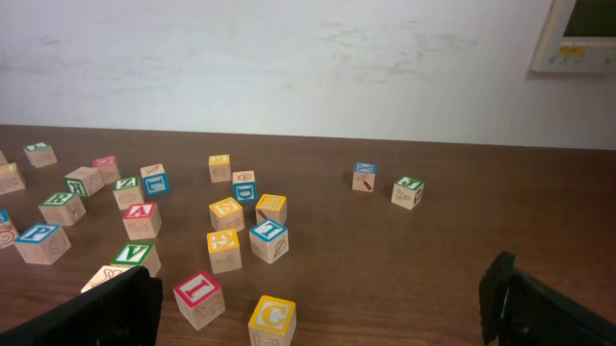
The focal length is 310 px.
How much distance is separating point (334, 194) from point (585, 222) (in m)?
0.322

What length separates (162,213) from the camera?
1.330 ft

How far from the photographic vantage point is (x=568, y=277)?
1.037 ft

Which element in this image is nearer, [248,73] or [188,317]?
[188,317]

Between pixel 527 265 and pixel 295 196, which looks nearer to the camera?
pixel 527 265

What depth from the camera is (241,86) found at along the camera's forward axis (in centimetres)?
59.0

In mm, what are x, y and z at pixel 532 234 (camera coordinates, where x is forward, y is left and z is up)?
(374, -275, -76)

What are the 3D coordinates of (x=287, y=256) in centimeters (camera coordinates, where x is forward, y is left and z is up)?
(34.0, 2.0, -9.2)

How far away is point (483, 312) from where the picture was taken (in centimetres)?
9.3

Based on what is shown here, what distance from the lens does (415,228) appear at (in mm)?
383

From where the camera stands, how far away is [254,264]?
329 mm

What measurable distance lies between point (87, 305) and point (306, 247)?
0.296 meters

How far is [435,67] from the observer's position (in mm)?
543

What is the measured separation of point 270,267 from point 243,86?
380mm

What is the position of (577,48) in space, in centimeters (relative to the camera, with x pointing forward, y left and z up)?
(49.7, -43.8, 19.9)

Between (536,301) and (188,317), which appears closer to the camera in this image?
(536,301)

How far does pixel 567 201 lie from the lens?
17.17 inches

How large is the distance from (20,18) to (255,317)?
2.295 feet

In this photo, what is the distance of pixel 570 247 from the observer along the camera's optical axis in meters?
0.354

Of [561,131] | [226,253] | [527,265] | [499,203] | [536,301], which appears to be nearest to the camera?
[536,301]

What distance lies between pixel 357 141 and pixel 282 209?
0.290m

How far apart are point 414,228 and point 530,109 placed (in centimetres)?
37.7

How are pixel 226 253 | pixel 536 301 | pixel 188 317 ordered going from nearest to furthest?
1. pixel 536 301
2. pixel 188 317
3. pixel 226 253
